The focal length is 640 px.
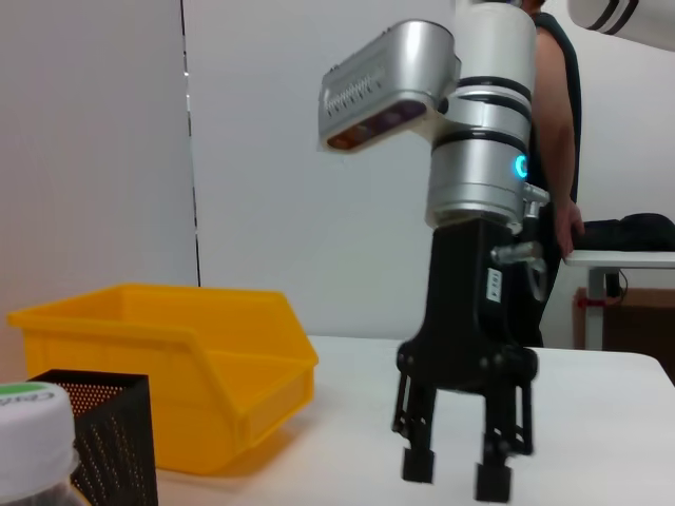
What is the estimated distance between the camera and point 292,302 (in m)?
0.91

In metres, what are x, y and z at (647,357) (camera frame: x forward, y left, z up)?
(0.757, -0.369, -0.119)

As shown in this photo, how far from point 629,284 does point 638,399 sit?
76.51 inches

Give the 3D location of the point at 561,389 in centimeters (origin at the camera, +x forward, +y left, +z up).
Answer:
(66.4, -23.7, -13.7)

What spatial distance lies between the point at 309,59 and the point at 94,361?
0.51 meters

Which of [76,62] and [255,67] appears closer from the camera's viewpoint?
[76,62]

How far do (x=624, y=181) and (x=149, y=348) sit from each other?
229.7cm

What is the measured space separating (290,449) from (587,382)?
1.106 feet

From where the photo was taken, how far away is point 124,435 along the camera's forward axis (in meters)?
0.37

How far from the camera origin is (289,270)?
90.5 centimetres

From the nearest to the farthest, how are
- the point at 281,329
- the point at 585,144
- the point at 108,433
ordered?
the point at 108,433 < the point at 281,329 < the point at 585,144

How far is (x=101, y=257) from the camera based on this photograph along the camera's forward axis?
2.366 feet

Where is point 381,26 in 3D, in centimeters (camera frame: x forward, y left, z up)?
(82.6, -6.5, 29.3)

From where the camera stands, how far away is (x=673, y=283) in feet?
7.82

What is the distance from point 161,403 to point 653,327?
211.4cm

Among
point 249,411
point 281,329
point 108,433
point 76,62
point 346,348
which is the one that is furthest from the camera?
point 346,348

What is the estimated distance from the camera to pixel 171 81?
2.816 ft

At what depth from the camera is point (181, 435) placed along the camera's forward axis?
19.26 inches

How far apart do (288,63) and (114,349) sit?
0.50 meters

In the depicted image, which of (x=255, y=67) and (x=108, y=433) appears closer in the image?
(x=108, y=433)

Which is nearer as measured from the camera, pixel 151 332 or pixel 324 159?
pixel 151 332

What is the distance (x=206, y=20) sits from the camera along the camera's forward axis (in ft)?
2.88

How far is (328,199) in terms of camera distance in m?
0.88
